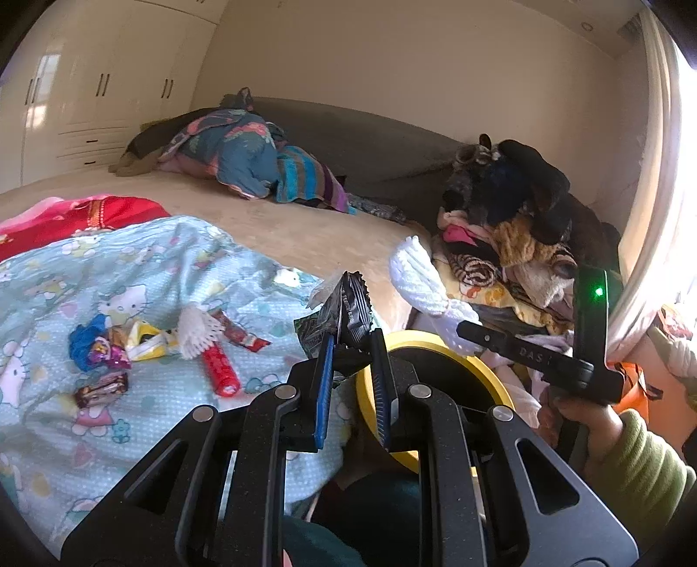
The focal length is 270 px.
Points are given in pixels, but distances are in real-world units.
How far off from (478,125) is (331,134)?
1.032m

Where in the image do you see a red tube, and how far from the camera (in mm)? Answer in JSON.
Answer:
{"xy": [220, 369], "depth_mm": 262}

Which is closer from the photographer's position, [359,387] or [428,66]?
[359,387]

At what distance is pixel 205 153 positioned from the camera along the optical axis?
3.447 ft

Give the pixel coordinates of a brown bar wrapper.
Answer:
(103,388)

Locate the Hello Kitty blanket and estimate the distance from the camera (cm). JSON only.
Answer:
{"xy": [131, 271], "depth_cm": 37.4}

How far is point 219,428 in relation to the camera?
0.200 ft

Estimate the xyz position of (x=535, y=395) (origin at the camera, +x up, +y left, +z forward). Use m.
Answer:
(-0.362, -0.576, 0.620)

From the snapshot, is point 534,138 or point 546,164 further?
point 534,138

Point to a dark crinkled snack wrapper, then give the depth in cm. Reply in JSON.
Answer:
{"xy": [349, 312], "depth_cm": 12.4}

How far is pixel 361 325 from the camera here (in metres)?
0.121

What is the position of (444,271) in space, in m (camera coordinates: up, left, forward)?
(0.026, -0.402, 1.080)

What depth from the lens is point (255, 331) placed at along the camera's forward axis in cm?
38.0

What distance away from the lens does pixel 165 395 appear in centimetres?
22.4

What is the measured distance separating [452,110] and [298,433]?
6.611ft

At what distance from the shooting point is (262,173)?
3.546ft

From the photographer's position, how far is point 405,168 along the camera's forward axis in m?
1.538

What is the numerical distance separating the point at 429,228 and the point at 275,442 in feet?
5.389

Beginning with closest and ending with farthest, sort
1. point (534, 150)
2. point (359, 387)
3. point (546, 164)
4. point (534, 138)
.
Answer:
point (359, 387), point (546, 164), point (534, 150), point (534, 138)

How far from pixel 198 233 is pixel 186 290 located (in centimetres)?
24.3

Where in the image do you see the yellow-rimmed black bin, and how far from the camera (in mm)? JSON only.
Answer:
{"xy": [498, 387], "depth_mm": 382}

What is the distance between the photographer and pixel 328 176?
1237 millimetres
